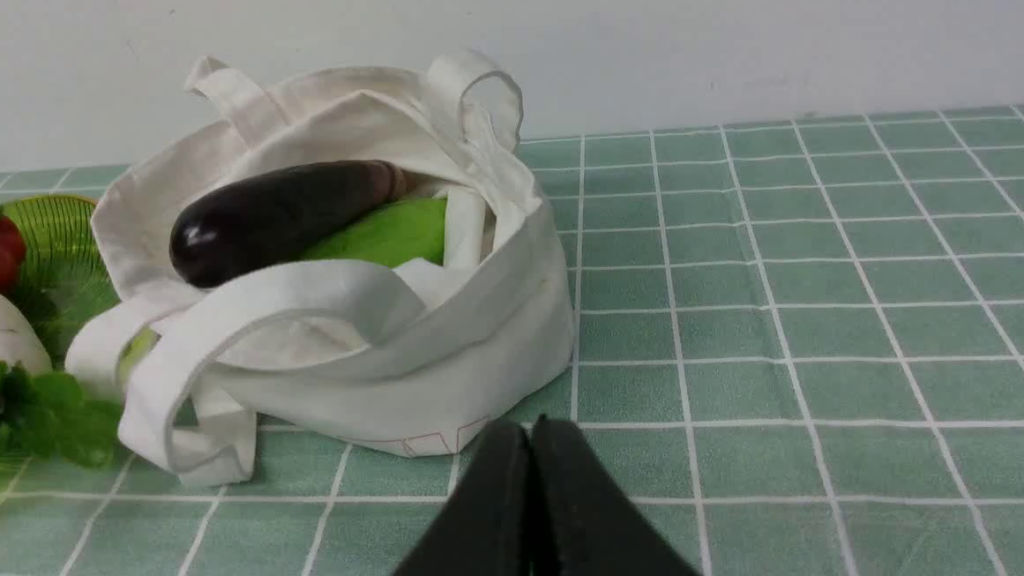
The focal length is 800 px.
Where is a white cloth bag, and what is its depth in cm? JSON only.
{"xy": [452, 347], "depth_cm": 31.4}
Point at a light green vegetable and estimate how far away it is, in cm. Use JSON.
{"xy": [390, 231], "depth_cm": 42.6}
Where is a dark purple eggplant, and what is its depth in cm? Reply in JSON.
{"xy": [276, 215], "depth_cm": 37.1}
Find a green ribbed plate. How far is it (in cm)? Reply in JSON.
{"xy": [55, 231], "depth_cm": 47.5}
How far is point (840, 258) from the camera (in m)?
0.453
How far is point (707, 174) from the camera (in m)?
0.541
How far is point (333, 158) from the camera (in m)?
0.454
